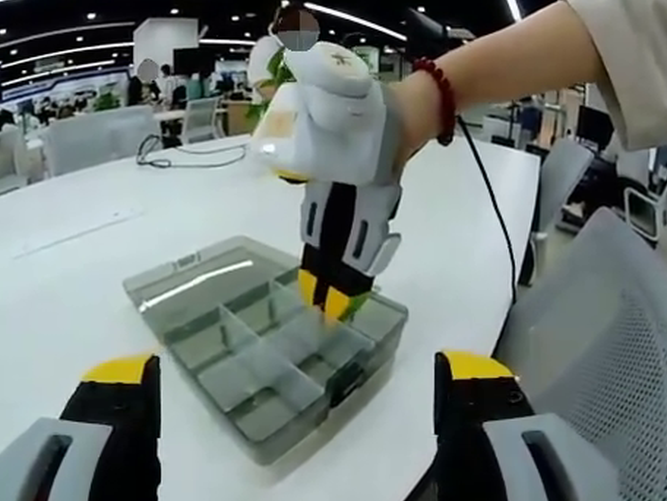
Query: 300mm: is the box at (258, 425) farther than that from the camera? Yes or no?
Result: No.
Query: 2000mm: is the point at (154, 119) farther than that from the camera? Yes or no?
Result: No.
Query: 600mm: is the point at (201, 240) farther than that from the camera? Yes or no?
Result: No.
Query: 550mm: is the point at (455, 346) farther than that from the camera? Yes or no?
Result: No.
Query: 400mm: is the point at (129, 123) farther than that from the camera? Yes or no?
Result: Yes.
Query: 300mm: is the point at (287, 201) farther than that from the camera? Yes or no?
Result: Yes.
